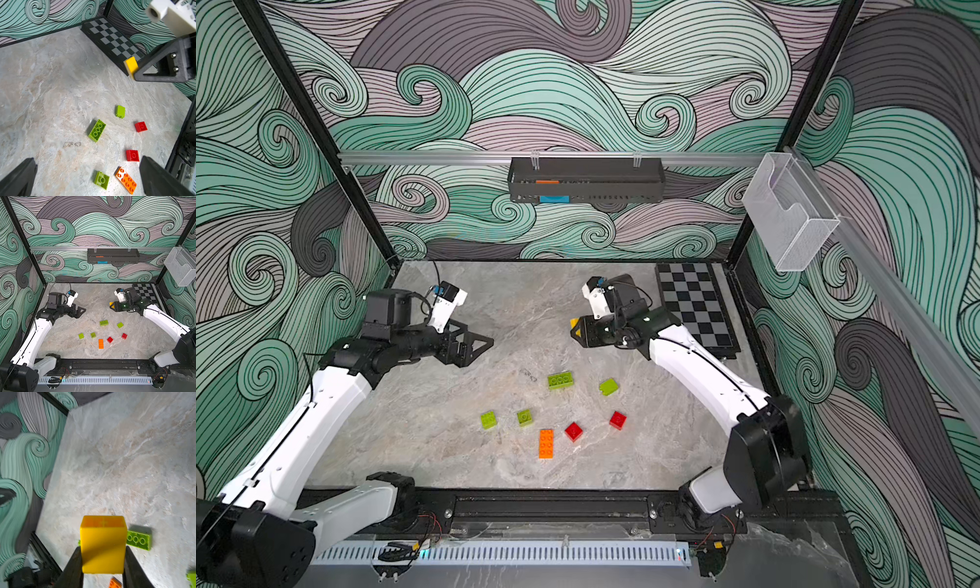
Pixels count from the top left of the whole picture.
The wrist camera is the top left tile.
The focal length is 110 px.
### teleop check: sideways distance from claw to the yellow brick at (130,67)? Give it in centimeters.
right: 8.9

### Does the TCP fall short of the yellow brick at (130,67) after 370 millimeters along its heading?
no

